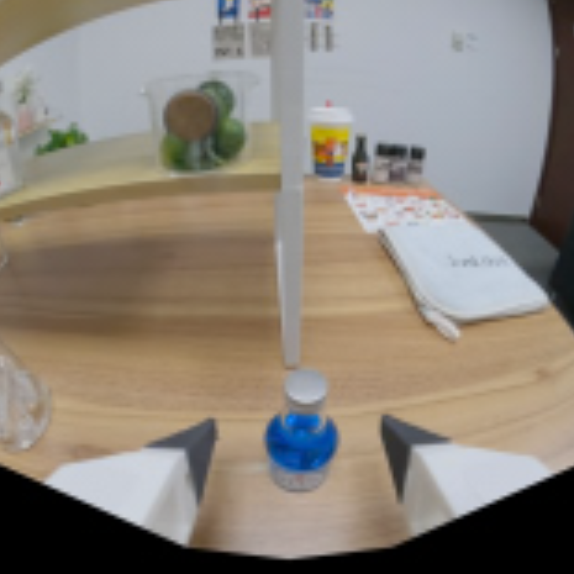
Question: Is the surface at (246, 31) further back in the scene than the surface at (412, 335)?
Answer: Yes.

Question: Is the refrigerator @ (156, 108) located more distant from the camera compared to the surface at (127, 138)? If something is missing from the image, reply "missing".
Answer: missing

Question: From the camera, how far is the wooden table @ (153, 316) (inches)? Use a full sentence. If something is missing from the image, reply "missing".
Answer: The image puts the wooden table @ (153, 316) at a depth of 12.1 inches.

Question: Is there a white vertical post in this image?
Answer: Yes.

